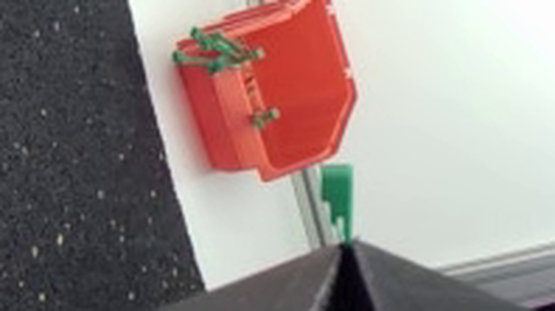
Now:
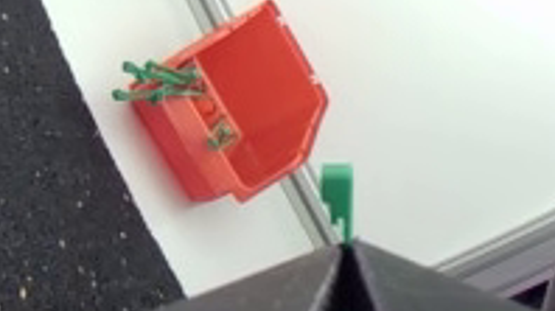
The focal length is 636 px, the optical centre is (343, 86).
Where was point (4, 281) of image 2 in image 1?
[44, 225]
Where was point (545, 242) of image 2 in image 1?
[524, 275]
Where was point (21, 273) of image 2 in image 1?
[60, 219]
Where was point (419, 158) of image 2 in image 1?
[425, 168]
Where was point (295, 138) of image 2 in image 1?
[325, 128]
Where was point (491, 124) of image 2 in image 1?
[501, 153]
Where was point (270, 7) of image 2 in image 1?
out of view
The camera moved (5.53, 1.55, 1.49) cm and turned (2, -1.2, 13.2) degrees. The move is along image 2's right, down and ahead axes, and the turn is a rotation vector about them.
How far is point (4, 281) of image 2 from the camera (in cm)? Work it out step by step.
Same point in image 1: (44, 225)
Lens distortion: too large to triangulate
Depth by eye ≈ 32.1 cm
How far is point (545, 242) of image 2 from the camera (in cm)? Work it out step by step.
Same point in image 1: (524, 275)
Lens distortion: too large to triangulate
Depth by eye ≈ 78.7 cm
